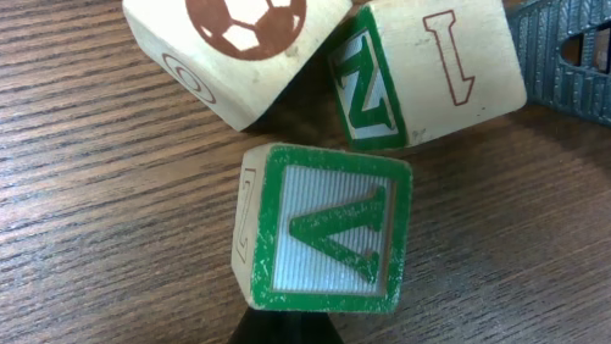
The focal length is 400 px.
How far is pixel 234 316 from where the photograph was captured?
10.0 cm

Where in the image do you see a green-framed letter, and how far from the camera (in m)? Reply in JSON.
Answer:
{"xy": [322, 232], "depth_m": 0.074}

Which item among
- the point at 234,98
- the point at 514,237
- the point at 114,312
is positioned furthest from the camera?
the point at 514,237

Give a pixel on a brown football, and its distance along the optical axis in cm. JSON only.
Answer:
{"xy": [238, 22], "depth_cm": 6.9}

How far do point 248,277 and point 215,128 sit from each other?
0.04 metres

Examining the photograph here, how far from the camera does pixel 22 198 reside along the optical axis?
8.6 cm

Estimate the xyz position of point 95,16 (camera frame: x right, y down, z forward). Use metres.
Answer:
(-0.050, -0.037, 0.090)

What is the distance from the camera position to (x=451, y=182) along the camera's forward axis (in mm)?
117

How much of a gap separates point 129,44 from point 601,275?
6.23 inches

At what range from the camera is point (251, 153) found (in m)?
0.09

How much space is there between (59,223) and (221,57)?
0.06m

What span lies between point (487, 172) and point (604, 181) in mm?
45

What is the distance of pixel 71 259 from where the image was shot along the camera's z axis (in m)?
0.09

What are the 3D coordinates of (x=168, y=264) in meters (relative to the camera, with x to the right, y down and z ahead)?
(-0.033, 0.023, 0.095)

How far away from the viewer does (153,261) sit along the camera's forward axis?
94mm

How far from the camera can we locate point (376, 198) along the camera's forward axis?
0.252 ft

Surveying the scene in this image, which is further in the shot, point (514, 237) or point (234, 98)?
point (514, 237)

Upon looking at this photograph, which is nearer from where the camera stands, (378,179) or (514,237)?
(378,179)

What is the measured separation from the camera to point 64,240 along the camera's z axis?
8.9 centimetres
